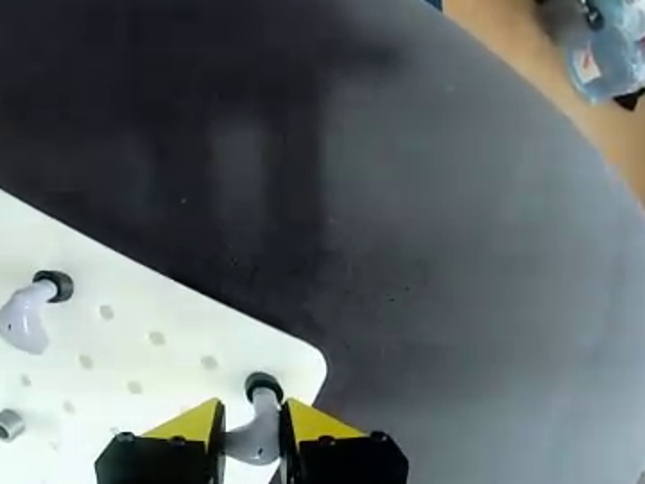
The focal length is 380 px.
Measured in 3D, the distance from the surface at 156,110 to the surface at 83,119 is 3.1 cm.
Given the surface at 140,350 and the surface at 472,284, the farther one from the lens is the surface at 472,284.
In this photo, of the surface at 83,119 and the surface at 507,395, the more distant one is the surface at 507,395.
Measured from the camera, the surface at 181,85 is 13.6 cm away.
